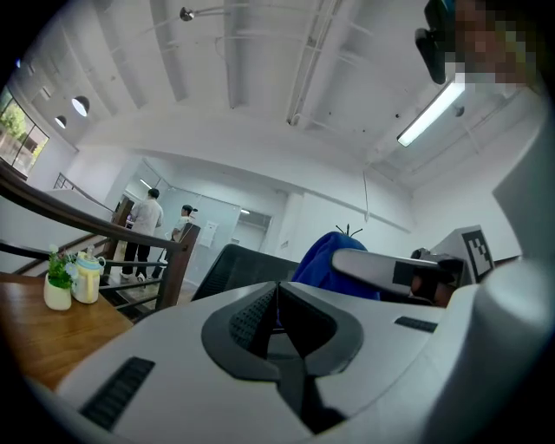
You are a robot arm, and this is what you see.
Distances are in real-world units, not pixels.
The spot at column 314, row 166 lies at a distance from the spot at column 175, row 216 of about 377 cm.
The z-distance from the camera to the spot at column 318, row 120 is 193 cm.
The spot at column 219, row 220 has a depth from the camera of 340 cm.
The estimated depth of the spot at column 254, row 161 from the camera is 174 cm.
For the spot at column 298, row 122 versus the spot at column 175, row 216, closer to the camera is the spot at column 298, row 122.
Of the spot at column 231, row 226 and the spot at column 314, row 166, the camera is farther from the spot at column 231, row 226.
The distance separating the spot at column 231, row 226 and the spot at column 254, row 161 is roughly 214 cm.
